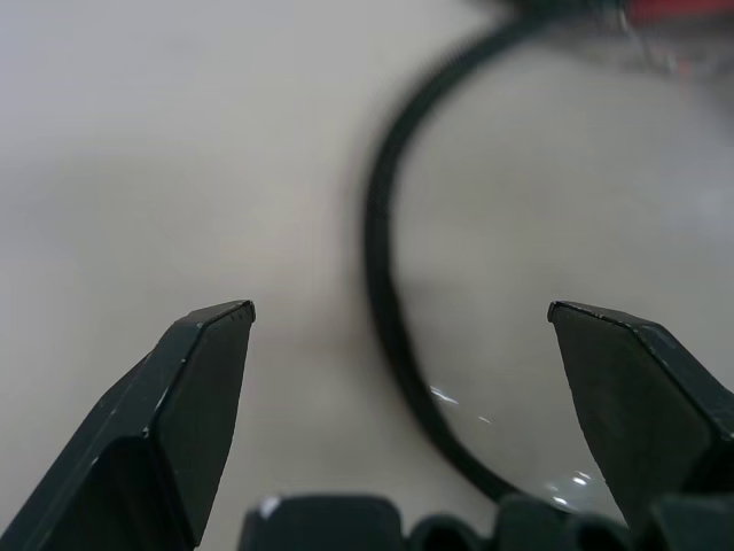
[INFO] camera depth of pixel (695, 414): 60 mm
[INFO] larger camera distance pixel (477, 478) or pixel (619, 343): pixel (477, 478)
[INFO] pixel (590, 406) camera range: 86 mm
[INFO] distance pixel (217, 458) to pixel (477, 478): 64 mm
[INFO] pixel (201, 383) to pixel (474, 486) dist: 73 mm
